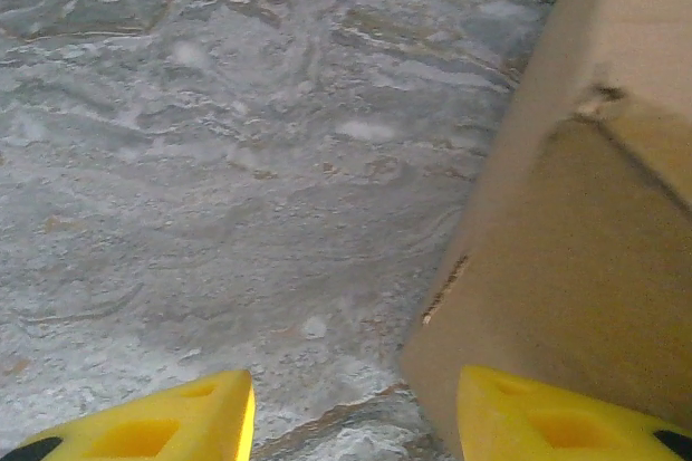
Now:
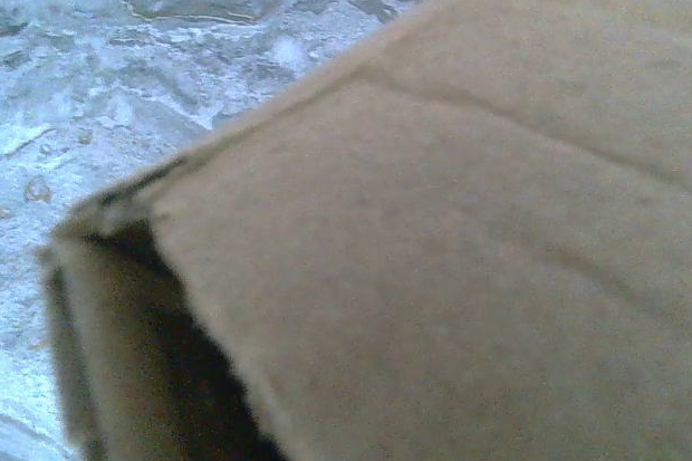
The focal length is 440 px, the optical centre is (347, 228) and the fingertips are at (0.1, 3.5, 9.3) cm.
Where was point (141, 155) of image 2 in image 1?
[70, 164]
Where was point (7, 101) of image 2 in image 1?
out of view
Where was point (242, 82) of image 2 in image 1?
[155, 84]
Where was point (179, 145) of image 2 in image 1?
[107, 149]
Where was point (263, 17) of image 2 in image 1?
[154, 27]
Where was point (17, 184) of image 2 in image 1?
out of view
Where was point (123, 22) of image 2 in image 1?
out of view
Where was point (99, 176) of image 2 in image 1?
[28, 192]
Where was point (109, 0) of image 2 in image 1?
out of view
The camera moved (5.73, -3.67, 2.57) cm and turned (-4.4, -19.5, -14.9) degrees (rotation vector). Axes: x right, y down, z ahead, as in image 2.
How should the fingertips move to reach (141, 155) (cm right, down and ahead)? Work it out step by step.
In image 1: (70, 164)
Lens distortion: small
With the camera's turn undone = (70, 164) rotated by (4.4, 19.5, 14.9) degrees = (269, 96)
Disparity in x = 269 − 141 = 128 px
Pixels from centre = 269 − 347 = -78 px
Depth = (focal length × move right − pixels from centre × move ahead) / disparity = (440 × 5.73 − (-78) × 2.57) / 128 = (2521.2 − (-200.46)) / 128 = 2721.66 / 128 = 21.3 cm
Right of the camera = (x − centre x) × depth / focal length = (141 − 347) × 21.3 / 440 = -10.0 cm
Down from the camera = (y − centre y) × depth / focal length = (155 − 228) × 21.3 / 440 = -3.5 cm
From the fingertips = (right, down, depth) − fingertips = (-10.0, -3.5, 21.3) − (0.1, 3.5, 9.3) = (-10.1, -7.0, 12.0) cm
Between the fingers? no
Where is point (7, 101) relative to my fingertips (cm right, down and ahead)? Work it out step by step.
In image 1: out of view, so can't triangulate
Depth by eye ≈ 23.0 cm
Right of the camera ≈ -18.1 cm
Down from the camera ≈ -6.8 cm
From the fingertips = (right, down, depth) − fingertips = (-18.1, -6.8, 23.0) − (0.1, 3.5, 9.3) = (-18.2, -10.3, 13.7) cm
Between the fingers? no
